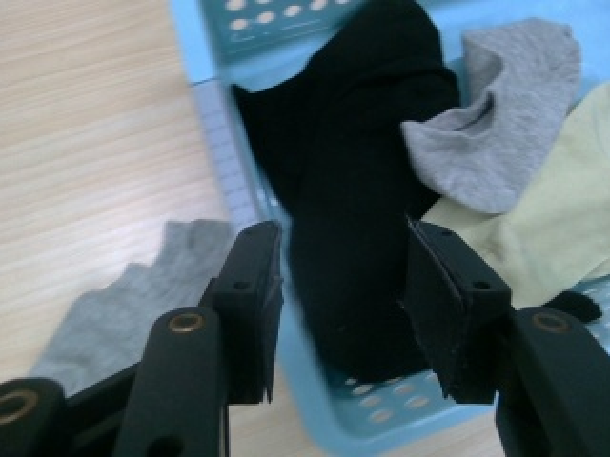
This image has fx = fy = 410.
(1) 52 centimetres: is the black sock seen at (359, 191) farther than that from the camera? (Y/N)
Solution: N
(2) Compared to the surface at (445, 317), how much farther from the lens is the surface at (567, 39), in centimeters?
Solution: 15.1 centimetres
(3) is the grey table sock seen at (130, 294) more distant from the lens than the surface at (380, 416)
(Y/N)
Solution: Y
